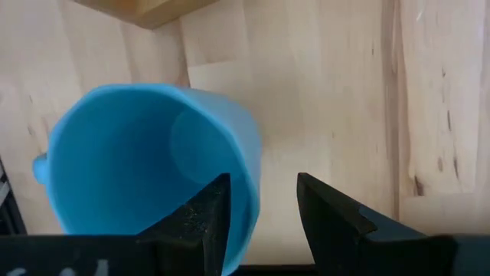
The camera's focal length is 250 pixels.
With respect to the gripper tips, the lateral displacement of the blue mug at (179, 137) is 5.8 centimetres left.
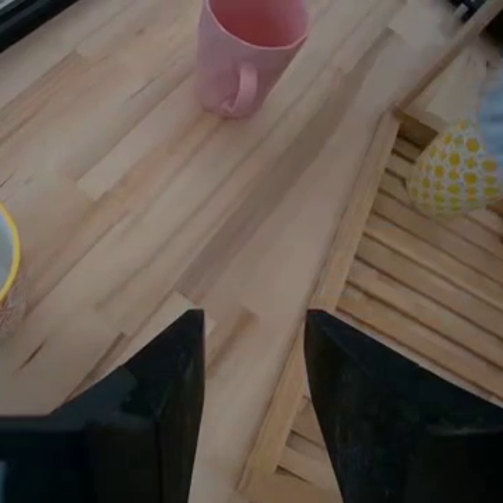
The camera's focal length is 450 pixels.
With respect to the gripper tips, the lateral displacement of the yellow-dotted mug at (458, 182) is 19.2 centimetres right.
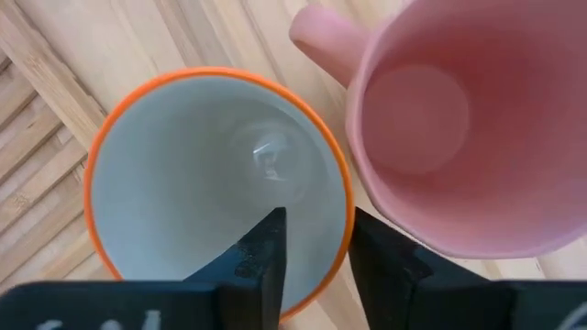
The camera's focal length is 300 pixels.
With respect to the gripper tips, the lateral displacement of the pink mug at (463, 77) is 8.2 centimetres right.
